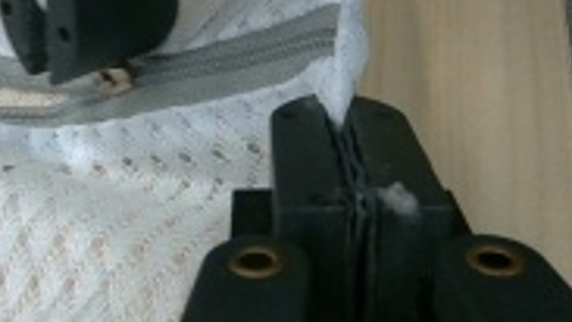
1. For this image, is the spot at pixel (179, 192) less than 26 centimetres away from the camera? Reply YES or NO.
YES
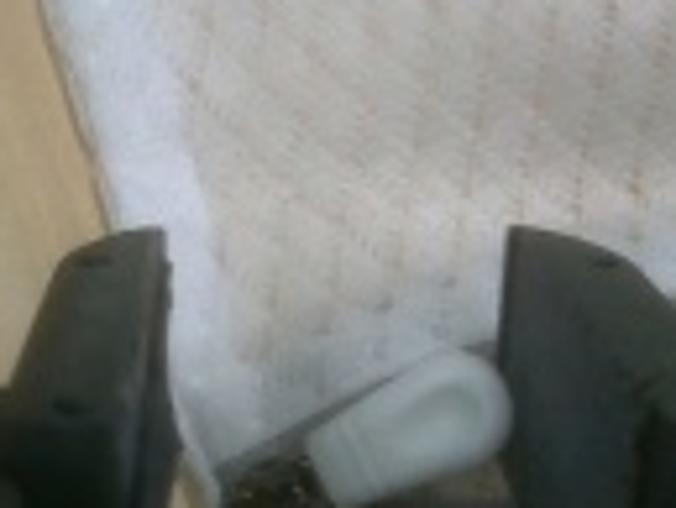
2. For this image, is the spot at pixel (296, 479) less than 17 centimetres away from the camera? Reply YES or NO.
YES
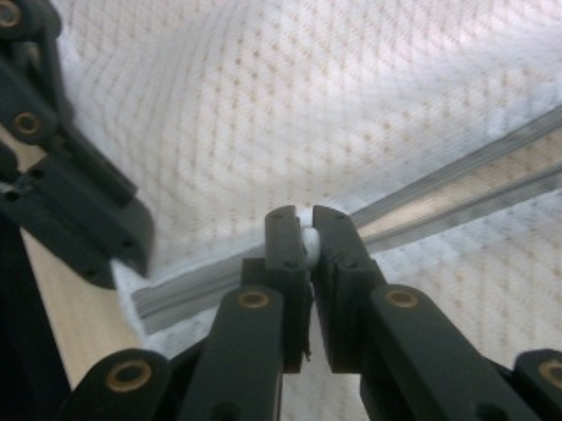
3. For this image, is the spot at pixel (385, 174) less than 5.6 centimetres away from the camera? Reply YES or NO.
NO
